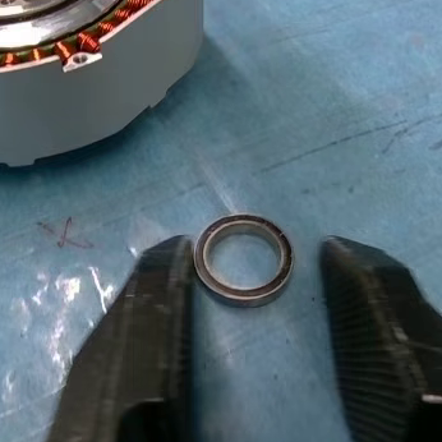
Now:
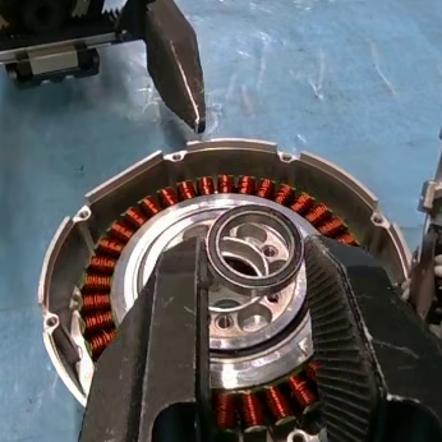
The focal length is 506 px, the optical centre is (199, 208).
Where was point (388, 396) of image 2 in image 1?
on the gripper
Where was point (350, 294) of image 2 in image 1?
on the gripper
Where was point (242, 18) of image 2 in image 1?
out of view
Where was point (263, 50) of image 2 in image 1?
out of view
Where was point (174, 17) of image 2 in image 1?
out of view
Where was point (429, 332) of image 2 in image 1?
on the gripper
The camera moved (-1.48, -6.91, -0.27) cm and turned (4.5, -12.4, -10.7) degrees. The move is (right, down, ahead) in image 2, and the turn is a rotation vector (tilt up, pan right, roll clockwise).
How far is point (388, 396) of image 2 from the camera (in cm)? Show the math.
Same point in image 1: it moves with the camera, so can't triangulate
Depth ≈ 6.0 cm
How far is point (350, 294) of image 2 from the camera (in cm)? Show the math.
Same point in image 1: it moves with the camera, so can't triangulate
Depth ≈ 7.5 cm
